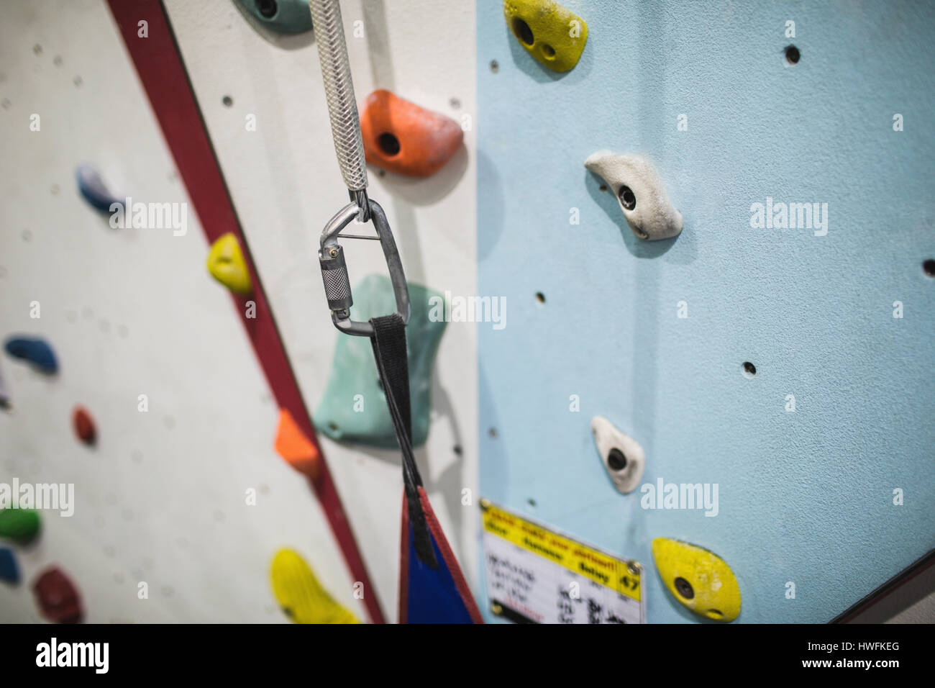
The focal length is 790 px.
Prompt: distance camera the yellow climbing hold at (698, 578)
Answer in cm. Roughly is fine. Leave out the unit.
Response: 79

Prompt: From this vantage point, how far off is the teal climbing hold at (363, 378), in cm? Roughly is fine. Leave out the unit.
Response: 90

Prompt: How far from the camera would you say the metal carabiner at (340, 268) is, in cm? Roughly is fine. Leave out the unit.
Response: 67

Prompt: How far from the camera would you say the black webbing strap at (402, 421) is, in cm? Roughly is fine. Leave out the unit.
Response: 75

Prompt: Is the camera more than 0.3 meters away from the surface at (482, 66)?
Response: yes

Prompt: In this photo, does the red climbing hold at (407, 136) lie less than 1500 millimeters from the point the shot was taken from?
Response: yes

